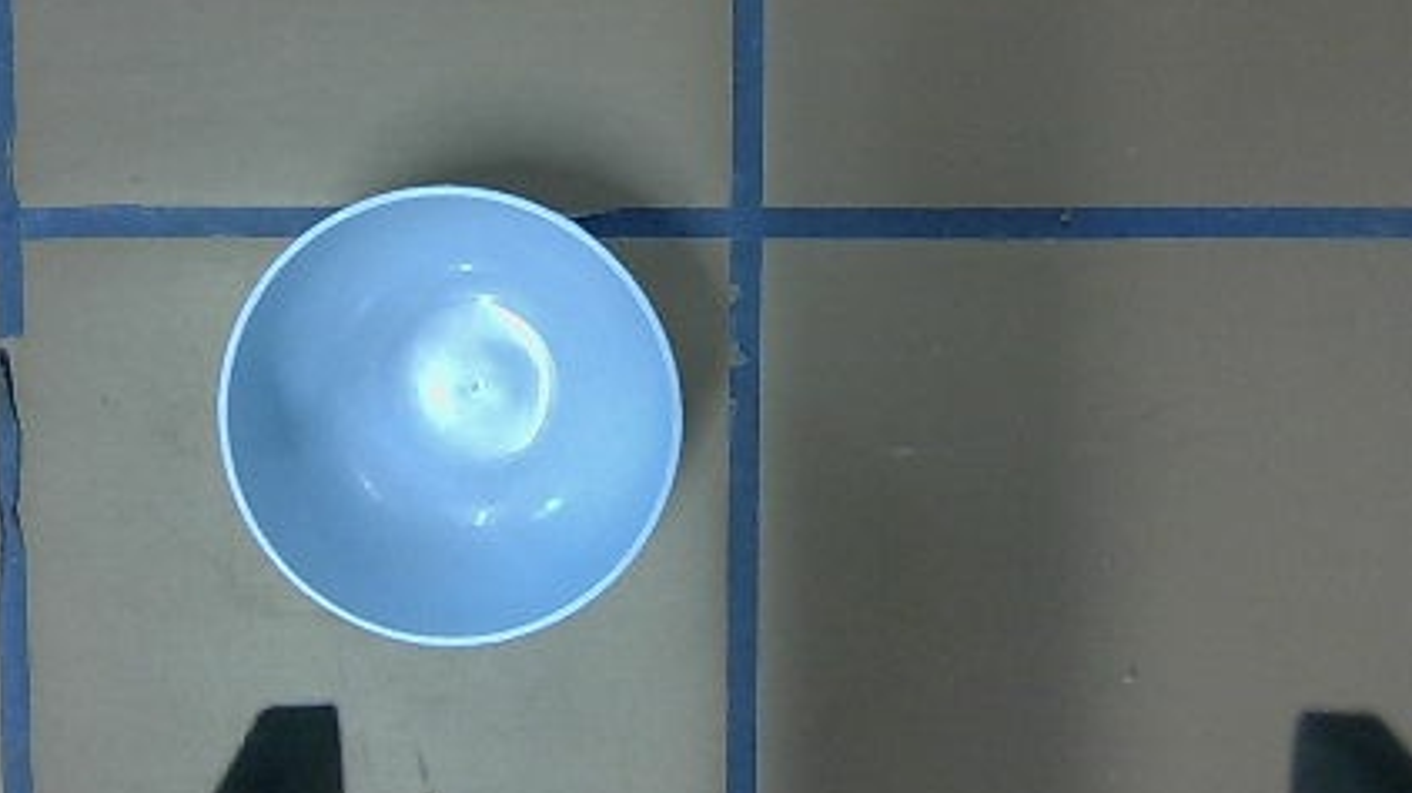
Teleop here, how wide is the light blue bowl so I can set the jaws?

5 inches

Let me know the depth of the light blue bowl.

20 inches

